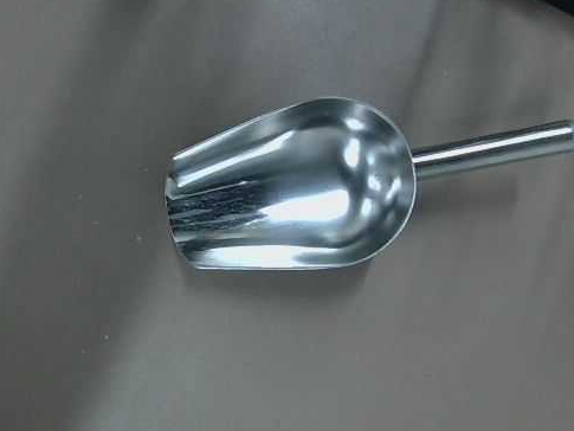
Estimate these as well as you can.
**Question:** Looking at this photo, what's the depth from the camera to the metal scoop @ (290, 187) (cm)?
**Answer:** 32.4 cm

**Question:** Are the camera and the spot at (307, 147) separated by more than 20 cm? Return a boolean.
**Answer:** True

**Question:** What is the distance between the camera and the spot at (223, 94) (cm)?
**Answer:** 34.5 cm

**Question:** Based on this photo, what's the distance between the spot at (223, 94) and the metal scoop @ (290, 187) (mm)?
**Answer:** 77 mm

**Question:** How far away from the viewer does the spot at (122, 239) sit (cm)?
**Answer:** 33.3 cm

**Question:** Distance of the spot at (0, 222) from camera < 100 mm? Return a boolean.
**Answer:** False

